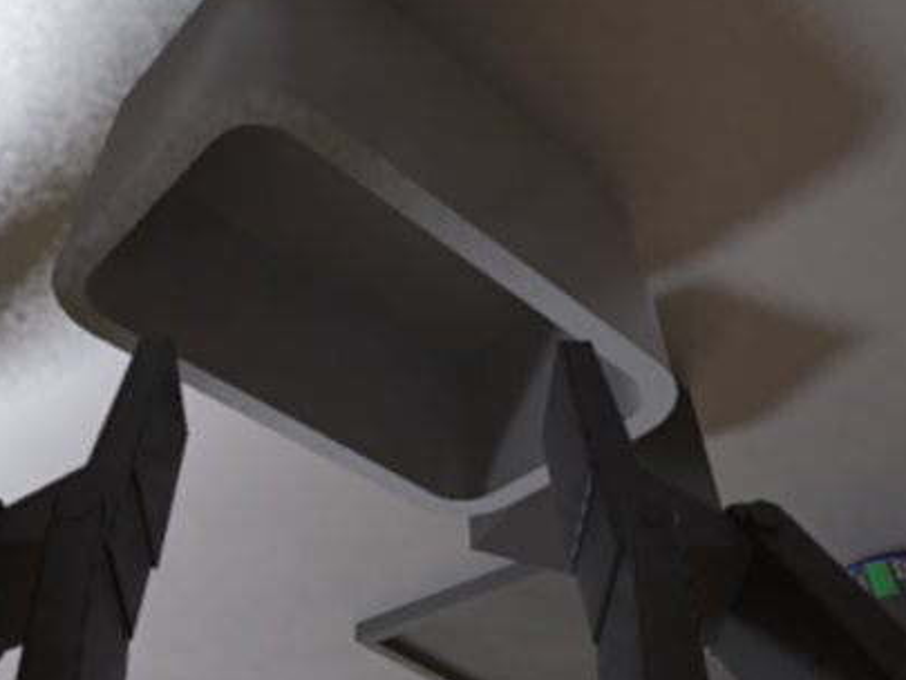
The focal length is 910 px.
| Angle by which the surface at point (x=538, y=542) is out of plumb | 90 degrees |
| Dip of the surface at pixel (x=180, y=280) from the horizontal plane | 90 degrees |
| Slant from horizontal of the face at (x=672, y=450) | 90 degrees |
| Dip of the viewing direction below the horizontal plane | 42 degrees |
